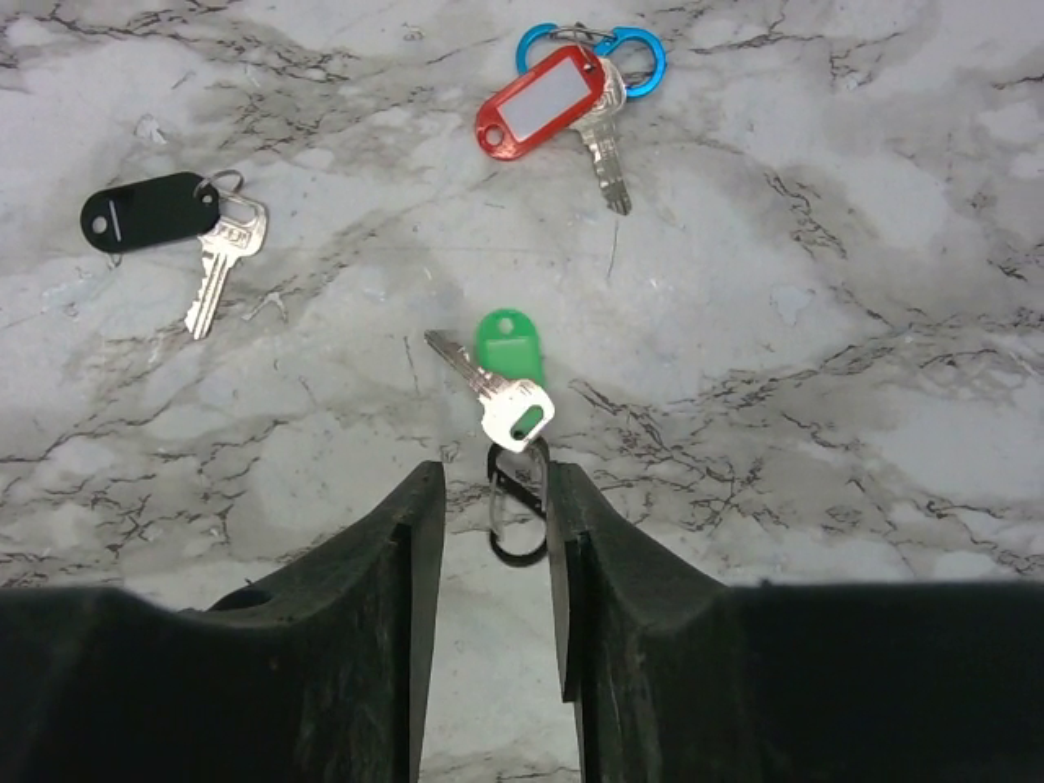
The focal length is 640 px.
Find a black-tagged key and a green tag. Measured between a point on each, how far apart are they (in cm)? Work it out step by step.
Black-tagged key: pixel (160, 211), depth ~ 22.2 cm
Green tag: pixel (506, 335), depth ~ 22.9 cm
Offset in the image plane ~ 12.8 cm
Depth offset = 22.9 - 22.2 = 0.7 cm
Distance = sqrt(offset in the image plane**2 + depth offset**2) = sqrt(12.8**2 + 0.7**2) = 12.8 cm
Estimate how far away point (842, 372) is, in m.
0.240
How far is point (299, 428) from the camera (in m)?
0.232
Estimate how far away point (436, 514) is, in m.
0.132
